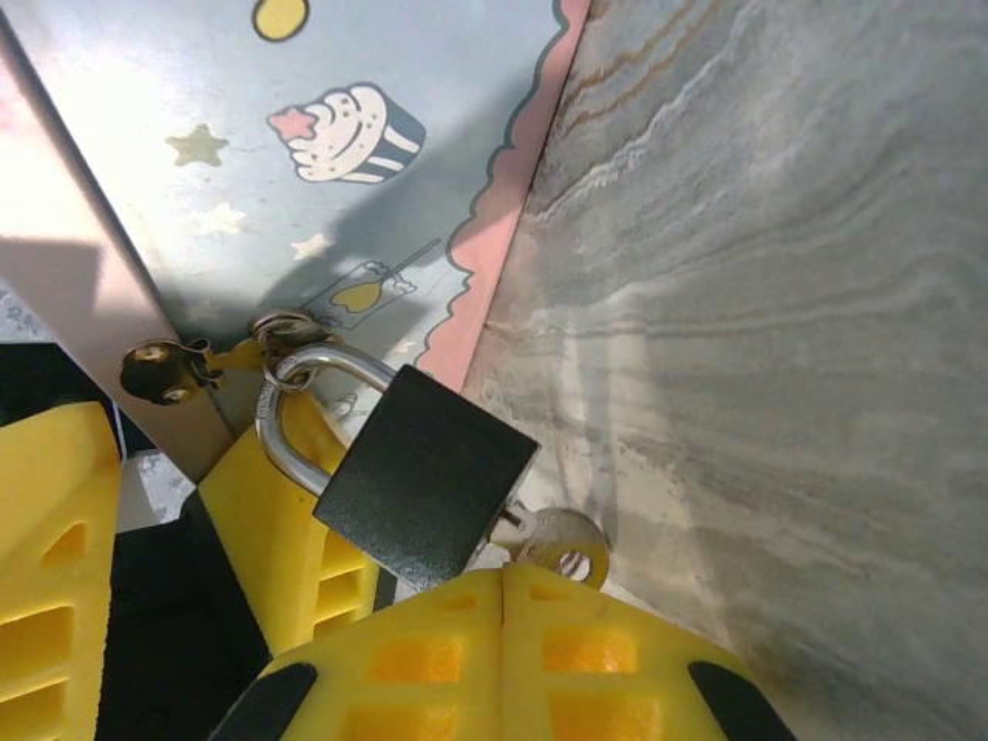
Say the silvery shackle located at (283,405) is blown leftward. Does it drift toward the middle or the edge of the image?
the edge
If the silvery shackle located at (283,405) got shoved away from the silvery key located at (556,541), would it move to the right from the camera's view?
no
